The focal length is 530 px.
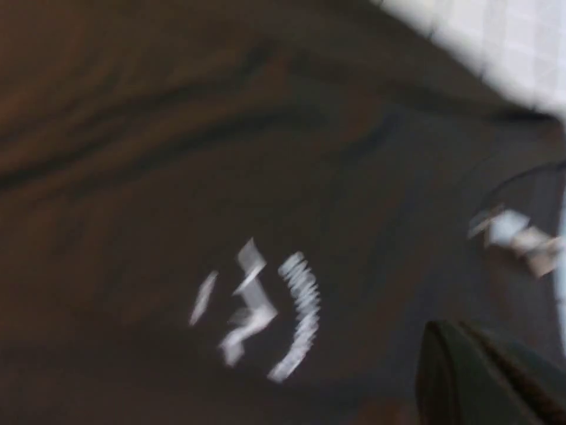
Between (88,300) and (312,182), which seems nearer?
(88,300)

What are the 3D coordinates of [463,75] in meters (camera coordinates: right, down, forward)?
(0.148, -0.112, 0.448)

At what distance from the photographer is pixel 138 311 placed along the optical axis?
1.060 ft

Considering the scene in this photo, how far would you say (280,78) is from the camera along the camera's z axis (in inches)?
16.22

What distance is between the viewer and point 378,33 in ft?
1.474

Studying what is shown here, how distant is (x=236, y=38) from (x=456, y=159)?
19.4 centimetres

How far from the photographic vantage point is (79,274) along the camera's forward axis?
0.325 meters

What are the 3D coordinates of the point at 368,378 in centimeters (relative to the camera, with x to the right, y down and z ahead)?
(5.3, 10.4, 33.6)

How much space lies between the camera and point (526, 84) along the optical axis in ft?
1.506

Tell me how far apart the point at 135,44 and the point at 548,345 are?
362 mm

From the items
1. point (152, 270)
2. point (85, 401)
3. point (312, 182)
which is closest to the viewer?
point (85, 401)

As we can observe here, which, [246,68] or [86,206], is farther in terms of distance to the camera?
[246,68]

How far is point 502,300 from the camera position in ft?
1.234

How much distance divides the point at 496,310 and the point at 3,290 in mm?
318

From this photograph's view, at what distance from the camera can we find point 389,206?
38.8cm

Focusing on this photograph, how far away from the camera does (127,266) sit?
333 mm

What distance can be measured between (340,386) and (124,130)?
8.76 inches

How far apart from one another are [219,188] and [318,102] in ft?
0.351

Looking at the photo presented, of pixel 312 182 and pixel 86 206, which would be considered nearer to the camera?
pixel 86 206

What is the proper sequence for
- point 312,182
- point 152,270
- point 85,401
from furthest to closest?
1. point 312,182
2. point 152,270
3. point 85,401

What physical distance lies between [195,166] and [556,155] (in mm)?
285

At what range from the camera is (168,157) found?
0.369 meters

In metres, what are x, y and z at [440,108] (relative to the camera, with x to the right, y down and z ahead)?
(0.125, -0.083, 0.432)
